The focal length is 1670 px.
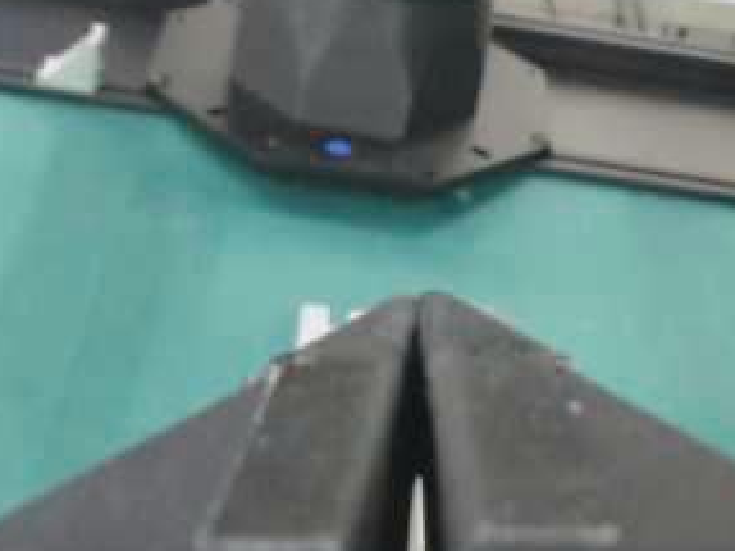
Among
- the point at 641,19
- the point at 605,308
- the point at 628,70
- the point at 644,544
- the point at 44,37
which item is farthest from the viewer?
the point at 641,19

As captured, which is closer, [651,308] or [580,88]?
[651,308]

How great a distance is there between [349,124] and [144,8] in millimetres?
202

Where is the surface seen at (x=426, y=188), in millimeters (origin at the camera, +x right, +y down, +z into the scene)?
(28, -41, 776)

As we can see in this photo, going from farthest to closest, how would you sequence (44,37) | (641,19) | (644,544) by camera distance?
(641,19), (44,37), (644,544)

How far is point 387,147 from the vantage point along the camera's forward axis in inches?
31.07

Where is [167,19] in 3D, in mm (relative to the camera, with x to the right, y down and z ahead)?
(-106, -137, 892)

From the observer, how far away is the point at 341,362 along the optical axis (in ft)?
0.423

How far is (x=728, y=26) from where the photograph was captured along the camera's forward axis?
3.837 feet

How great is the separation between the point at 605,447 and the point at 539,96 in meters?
0.788

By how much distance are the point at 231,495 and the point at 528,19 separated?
89.7 cm

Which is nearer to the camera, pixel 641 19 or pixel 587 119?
pixel 587 119

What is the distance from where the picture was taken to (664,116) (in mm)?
933

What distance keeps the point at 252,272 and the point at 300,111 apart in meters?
0.101

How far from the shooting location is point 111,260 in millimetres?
703

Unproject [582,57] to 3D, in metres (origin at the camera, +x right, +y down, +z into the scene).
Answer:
(0.125, -0.127, 0.966)

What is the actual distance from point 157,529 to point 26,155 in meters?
0.694

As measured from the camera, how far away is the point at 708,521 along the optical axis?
8.9 centimetres

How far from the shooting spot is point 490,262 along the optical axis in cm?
75.7

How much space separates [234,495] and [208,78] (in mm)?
748

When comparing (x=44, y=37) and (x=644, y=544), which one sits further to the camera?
(x=44, y=37)

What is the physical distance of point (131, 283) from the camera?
69.1 centimetres

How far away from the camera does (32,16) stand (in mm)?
898
